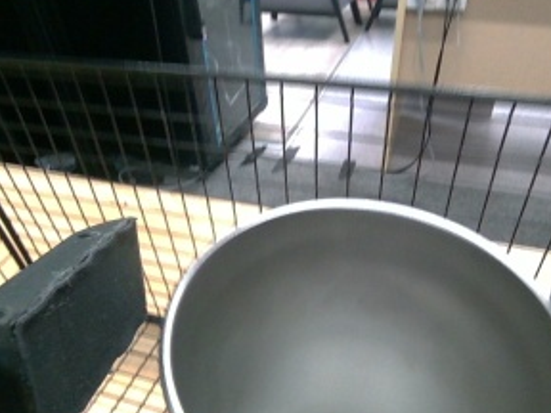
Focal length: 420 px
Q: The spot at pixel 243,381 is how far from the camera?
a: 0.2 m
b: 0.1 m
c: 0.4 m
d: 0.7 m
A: b: 0.1 m
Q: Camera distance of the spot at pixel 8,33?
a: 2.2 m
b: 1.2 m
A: b: 1.2 m
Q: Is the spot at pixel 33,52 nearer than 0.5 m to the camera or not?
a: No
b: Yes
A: a: No
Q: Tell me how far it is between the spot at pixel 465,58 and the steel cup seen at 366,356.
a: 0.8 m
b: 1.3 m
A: b: 1.3 m
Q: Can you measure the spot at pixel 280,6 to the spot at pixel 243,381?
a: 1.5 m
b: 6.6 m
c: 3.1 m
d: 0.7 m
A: c: 3.1 m
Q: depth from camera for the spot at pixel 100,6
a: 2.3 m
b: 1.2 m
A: b: 1.2 m
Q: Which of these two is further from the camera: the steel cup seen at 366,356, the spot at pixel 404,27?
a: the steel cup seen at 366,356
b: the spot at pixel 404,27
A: b: the spot at pixel 404,27
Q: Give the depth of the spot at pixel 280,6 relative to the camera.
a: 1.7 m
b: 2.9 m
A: b: 2.9 m
